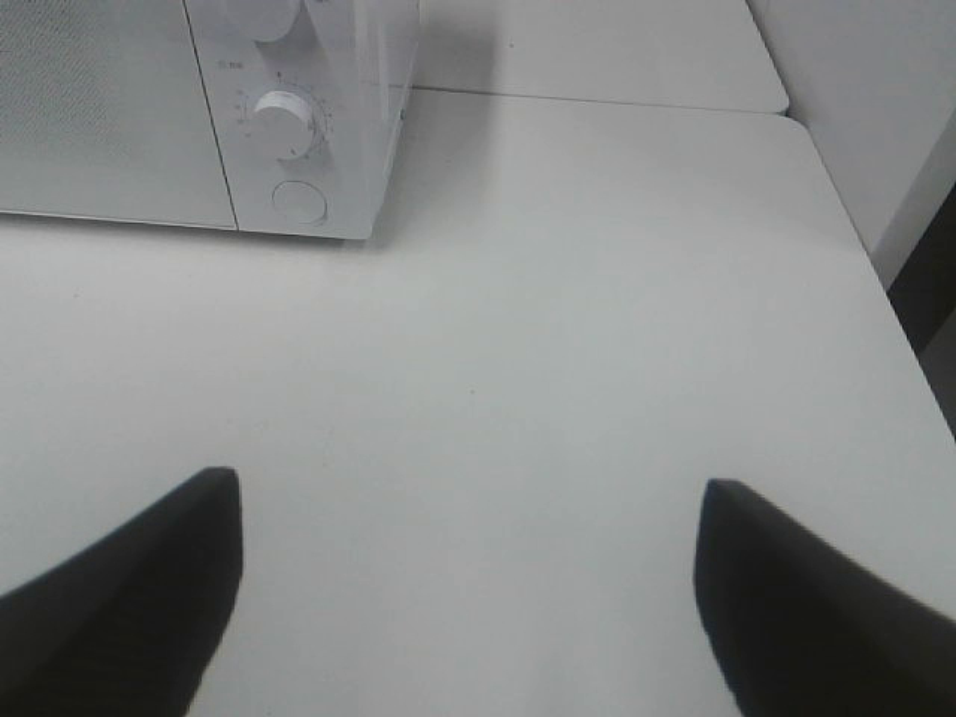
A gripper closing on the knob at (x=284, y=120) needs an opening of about 35 mm.
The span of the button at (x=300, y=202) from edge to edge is 35 mm.
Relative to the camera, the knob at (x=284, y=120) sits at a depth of 437 mm.
